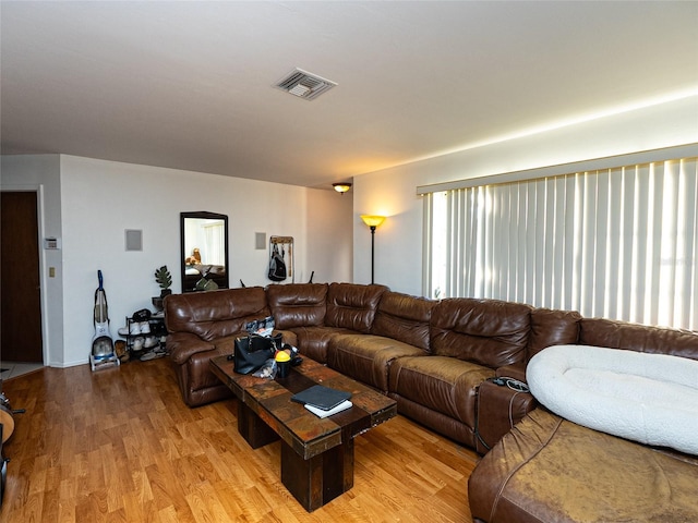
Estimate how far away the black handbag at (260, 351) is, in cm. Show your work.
Opposite edges: (233, 342), (282, 342)
Actual size ≈ 35.4 cm
Apparent size = 282 - 233 = 49 px
Focal length ≈ 330 px
Distance from the camera = focal length · actual size / apparent size = 330 · 35.4 / 49 = 238.4 cm
